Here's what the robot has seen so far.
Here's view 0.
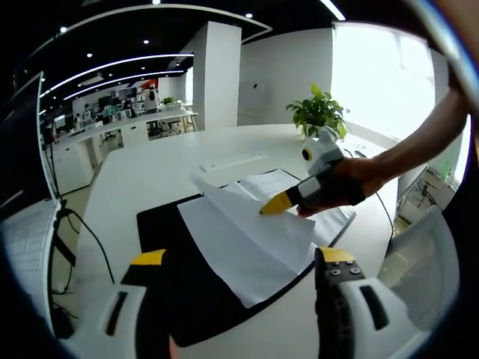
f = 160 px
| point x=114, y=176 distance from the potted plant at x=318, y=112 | 107cm |
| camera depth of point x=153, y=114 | 247cm |
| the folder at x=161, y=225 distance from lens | 31cm |
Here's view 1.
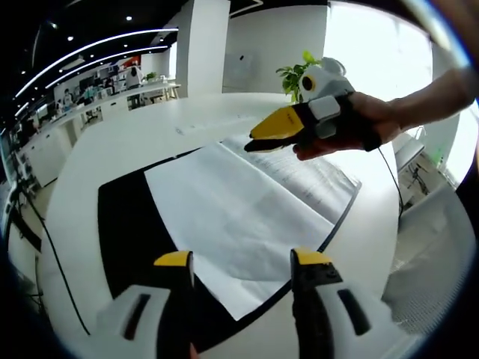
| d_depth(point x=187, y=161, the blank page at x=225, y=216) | 10cm |
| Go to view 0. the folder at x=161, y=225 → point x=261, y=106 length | 335cm |
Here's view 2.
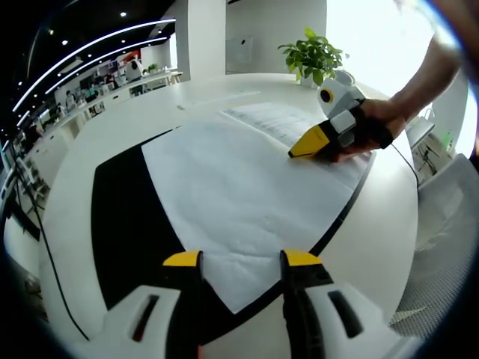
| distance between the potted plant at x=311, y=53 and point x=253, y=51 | 263cm |
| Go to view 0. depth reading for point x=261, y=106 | 314cm |
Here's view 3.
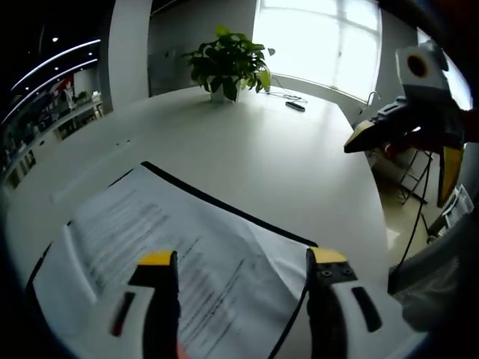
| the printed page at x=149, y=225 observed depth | 16cm |
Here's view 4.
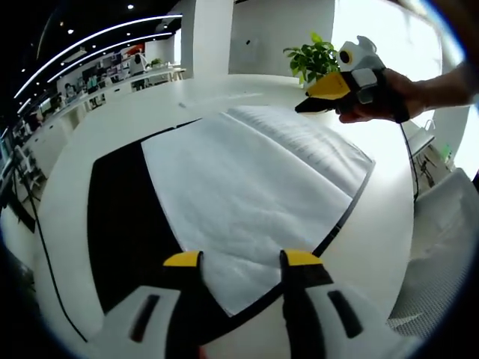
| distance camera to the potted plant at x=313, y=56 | 57cm |
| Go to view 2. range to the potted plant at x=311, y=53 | 55cm |
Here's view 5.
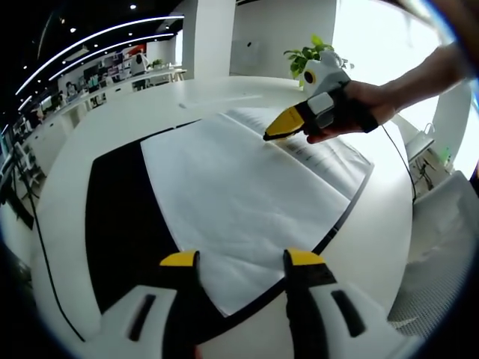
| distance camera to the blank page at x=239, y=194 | 17cm |
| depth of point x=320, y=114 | 18cm |
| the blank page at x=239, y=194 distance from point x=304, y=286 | 12cm |
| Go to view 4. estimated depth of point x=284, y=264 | 9cm |
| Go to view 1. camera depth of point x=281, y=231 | 19cm |
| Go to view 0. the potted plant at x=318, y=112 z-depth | 78cm |
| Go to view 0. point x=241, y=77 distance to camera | 345cm |
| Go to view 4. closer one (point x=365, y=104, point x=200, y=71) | Point x=365, y=104 |
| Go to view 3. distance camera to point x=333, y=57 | 134cm |
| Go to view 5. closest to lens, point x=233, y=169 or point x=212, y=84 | Point x=233, y=169 |
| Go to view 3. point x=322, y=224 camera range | 19cm |
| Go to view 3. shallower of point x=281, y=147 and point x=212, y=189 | Point x=212, y=189 |
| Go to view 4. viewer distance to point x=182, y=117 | 32cm |
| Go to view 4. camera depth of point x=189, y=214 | 15cm |
